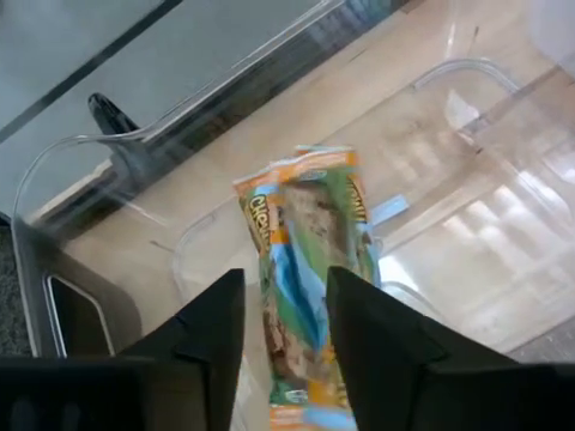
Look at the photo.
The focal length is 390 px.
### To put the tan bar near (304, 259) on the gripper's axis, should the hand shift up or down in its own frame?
Down.

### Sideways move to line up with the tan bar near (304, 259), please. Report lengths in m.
0.016 m to the right.

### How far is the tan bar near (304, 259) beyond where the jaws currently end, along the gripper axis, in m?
0.086 m.

